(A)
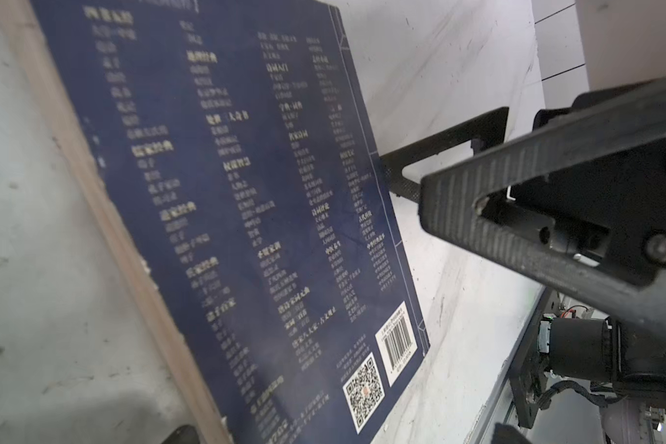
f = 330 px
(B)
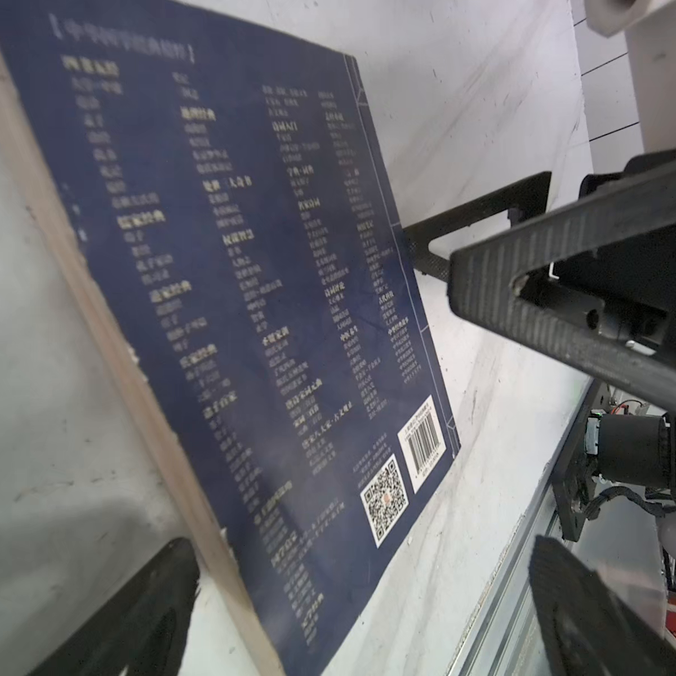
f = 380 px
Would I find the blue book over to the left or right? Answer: left
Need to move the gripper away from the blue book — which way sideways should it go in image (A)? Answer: right
